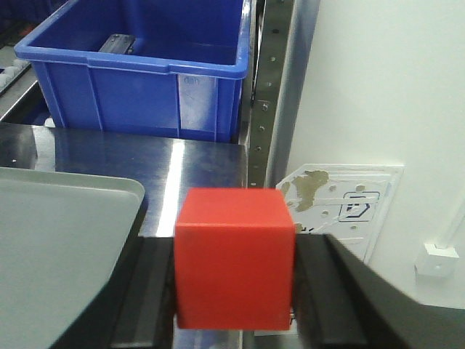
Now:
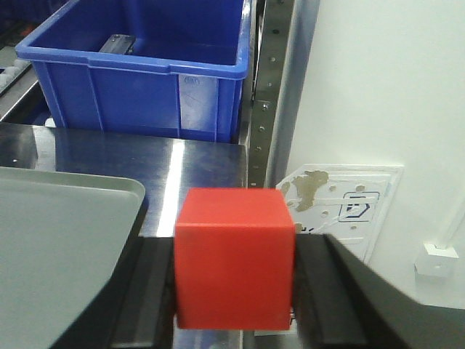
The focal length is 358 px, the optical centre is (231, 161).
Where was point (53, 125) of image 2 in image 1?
[52, 125]
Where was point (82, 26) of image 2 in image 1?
[82, 26]
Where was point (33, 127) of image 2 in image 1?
[32, 127]
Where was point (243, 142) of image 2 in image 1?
[242, 142]
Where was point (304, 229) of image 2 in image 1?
[304, 229]
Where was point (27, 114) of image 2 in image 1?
[26, 114]
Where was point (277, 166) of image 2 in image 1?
[277, 166]
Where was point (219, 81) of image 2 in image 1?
[218, 80]
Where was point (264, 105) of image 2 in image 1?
[264, 105]
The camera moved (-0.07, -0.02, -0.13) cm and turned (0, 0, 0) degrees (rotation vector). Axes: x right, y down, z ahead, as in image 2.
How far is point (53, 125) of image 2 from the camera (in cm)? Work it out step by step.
In image 1: (52, 125)
Lens distortion: small
Without the rotation = (52, 125) rotated by (0, 0, 0) degrees = (52, 125)
Disparity in x = 52 - 53 = -1 px, too small to triangulate
Estimated depth ≈ 65.7 cm
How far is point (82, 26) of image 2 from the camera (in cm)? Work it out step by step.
In image 1: (82, 26)
Lens distortion: small
Without the rotation = (82, 26) rotated by (0, 0, 0) degrees = (82, 26)
Disparity in x = 82 - 82 = 0 px, too small to triangulate
Estimated depth ≈ 70.7 cm
